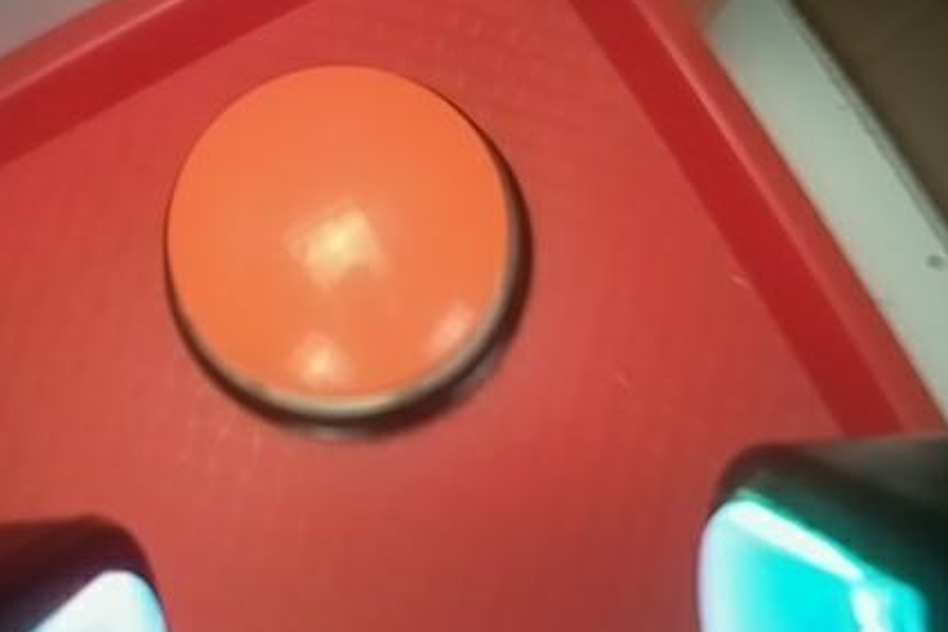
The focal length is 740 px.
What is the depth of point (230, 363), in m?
0.148
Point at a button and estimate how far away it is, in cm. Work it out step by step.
Pixel: (337, 239)
Edges: (215, 367), (464, 118)
Size in the image = sqrt((464 - 215)^2 + (367 - 118)^2) = 352 px
True size ≈ 7.4 cm
Depth = focal length * true size / size in the image = 740 * 7.4 / 352 = 15.6 cm
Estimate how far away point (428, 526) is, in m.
0.177
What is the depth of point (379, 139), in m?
0.155
